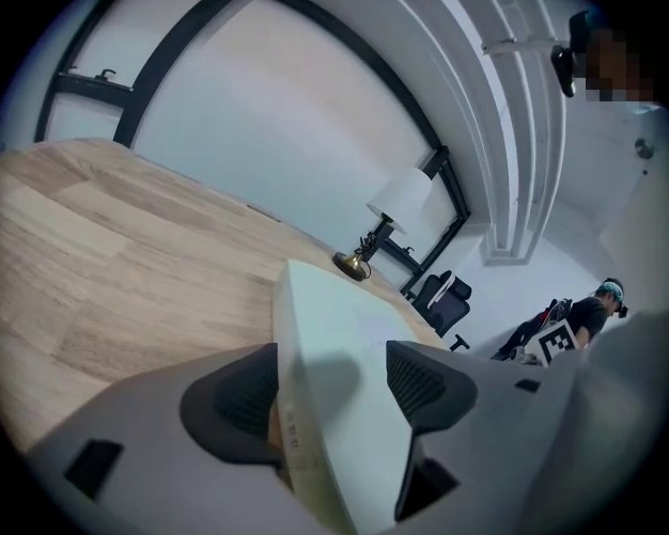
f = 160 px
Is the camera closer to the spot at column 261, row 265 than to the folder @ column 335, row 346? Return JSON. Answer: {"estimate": false}
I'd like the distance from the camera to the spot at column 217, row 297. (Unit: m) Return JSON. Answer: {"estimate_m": 0.154}
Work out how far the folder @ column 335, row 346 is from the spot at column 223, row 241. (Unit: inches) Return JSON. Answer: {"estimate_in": 9.6}
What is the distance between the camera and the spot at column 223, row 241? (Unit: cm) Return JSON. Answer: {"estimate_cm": 23.9}
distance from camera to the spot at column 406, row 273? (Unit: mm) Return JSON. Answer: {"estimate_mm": 1734}
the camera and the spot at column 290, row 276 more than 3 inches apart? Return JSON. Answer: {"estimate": true}
